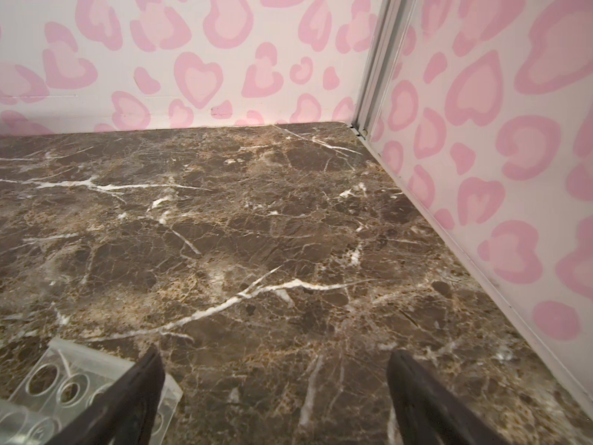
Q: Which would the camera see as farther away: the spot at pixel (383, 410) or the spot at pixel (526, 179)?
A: The spot at pixel (526, 179).
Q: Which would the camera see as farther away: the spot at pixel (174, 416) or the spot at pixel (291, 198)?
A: The spot at pixel (291, 198).
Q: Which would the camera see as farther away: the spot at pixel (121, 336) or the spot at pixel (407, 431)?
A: The spot at pixel (121, 336).
